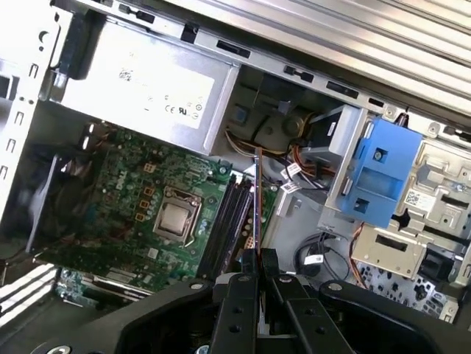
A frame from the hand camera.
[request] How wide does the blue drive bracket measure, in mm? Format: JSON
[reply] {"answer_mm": 44}
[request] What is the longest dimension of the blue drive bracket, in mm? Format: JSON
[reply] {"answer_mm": 80}
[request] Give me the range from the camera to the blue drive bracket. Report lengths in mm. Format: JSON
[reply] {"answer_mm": 237}
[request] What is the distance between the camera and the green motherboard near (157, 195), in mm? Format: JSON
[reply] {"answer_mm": 388}
